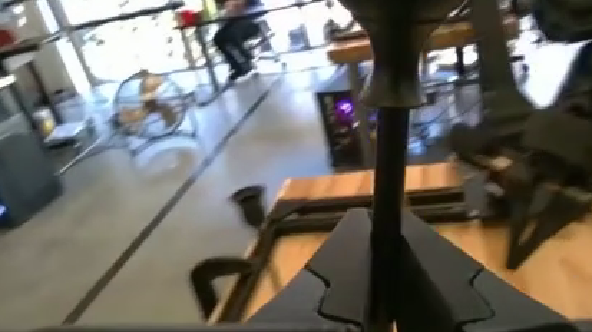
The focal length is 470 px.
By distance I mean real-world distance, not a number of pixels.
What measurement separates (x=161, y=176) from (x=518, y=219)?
10.561 ft

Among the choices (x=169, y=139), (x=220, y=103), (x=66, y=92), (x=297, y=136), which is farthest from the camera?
(x=66, y=92)

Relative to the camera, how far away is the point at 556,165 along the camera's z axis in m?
0.345

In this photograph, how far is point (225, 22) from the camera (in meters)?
4.403

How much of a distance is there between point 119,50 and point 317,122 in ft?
8.360

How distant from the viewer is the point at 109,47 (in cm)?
492.2

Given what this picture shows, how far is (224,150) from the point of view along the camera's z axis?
3.538m

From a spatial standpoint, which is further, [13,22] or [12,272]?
[13,22]

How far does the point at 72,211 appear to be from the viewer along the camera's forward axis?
3244 millimetres

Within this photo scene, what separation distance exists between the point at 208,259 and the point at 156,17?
4488 mm

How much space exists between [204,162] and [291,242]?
108.63 inches

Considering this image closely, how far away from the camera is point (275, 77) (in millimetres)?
4925

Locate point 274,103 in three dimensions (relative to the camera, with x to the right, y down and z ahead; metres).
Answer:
(-0.182, -0.557, 4.162)

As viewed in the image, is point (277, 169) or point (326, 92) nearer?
point (326, 92)

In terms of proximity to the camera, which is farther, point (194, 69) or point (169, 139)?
point (194, 69)

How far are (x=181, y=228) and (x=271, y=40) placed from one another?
2454 millimetres

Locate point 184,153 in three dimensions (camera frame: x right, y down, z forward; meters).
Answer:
(-0.855, -0.097, 3.685)

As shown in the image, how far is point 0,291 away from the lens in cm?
257.0

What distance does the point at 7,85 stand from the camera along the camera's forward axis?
351.0 centimetres

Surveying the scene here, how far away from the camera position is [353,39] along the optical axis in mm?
2041

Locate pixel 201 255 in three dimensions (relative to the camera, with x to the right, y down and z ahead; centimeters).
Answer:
(-46.3, 44.3, 237.1)

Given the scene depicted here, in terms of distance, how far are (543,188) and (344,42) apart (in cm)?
175.0

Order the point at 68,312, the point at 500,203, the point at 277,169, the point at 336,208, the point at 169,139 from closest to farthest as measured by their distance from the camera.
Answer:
the point at 500,203
the point at 336,208
the point at 68,312
the point at 277,169
the point at 169,139
